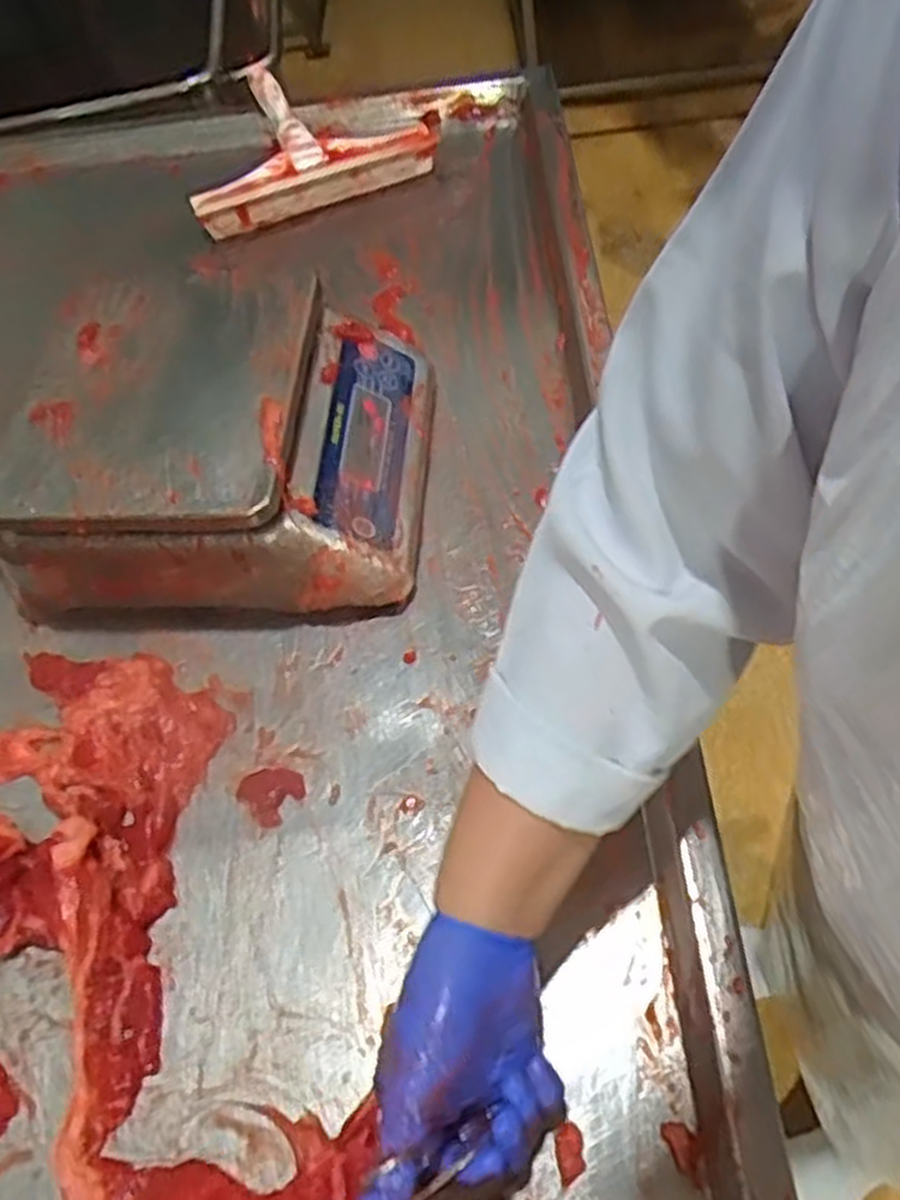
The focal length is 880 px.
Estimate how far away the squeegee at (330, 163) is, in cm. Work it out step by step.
Opposite edges: (191, 207), (436, 122)
Actual size ≈ 26.0 cm
Size in pixels = √((436 − 191)² + (207 − 122)²) = 259 px
Distance = focal length × actual size ÷ size in pixels = 880 × 26.0 ÷ 259 = 88.3 cm
